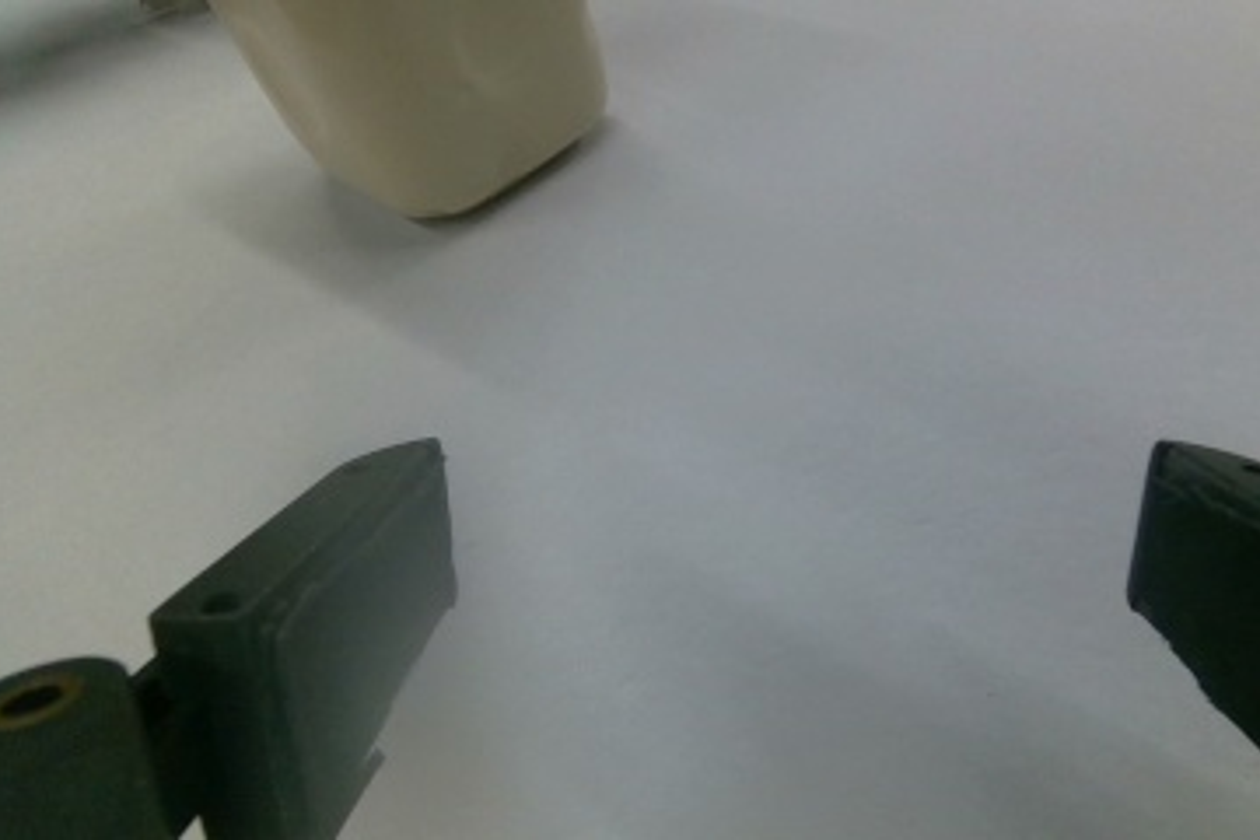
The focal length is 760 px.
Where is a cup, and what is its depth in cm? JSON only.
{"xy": [435, 96], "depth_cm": 19.0}
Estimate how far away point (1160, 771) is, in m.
0.114
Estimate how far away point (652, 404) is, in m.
0.170
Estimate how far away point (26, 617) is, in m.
0.154
